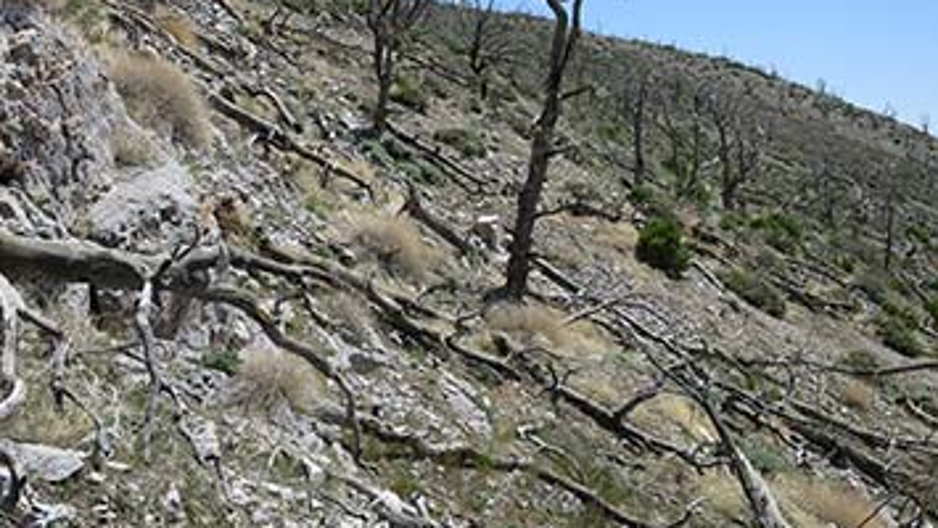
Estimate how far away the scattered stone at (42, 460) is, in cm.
390.4
